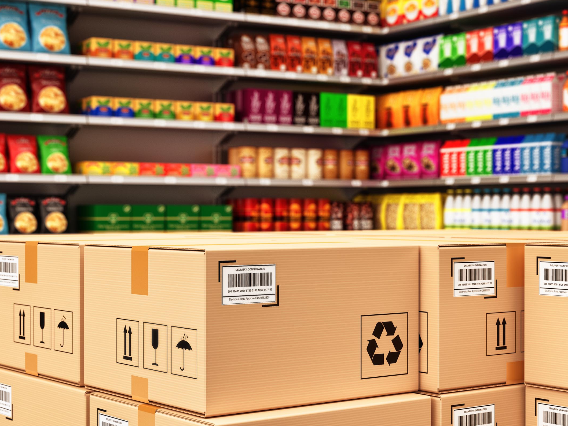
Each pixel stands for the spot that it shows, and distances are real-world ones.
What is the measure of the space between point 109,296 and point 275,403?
34 centimetres

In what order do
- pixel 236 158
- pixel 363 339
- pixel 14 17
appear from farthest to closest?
pixel 236 158, pixel 14 17, pixel 363 339

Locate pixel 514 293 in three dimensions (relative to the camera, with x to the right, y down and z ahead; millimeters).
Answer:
(416, 146, 1325)

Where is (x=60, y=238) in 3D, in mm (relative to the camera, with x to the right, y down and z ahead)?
(-496, 57, 1657)

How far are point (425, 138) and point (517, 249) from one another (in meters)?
4.43

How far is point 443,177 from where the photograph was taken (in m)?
5.00

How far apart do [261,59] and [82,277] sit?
3945 mm

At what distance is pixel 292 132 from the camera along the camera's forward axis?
5.09 metres

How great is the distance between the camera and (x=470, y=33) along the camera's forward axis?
4.92 m

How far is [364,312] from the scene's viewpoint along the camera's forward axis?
1175mm

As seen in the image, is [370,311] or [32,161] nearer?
[370,311]

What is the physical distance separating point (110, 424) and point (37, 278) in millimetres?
383

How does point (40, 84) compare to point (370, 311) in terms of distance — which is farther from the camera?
point (40, 84)

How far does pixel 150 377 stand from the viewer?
1.11 m

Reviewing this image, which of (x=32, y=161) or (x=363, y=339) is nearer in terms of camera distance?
(x=363, y=339)

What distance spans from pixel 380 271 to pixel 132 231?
3.43 metres

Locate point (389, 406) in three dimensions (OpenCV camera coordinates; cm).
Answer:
(16, 30, 114)

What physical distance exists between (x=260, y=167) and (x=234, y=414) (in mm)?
4039

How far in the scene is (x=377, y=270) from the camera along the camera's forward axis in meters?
1.20

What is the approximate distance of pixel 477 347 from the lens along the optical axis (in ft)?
4.11

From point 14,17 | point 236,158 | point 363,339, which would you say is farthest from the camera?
point 236,158

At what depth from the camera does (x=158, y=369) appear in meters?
1.10

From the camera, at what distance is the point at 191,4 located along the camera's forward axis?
188 inches
